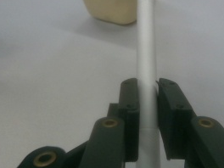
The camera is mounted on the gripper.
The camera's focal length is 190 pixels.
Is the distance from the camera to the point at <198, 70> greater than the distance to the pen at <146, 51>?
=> yes
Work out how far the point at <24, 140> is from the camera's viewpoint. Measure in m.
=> 0.186
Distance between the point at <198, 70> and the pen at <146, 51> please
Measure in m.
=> 0.115
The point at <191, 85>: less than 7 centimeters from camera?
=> no
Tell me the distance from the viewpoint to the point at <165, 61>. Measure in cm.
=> 19.9
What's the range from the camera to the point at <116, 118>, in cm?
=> 7.1
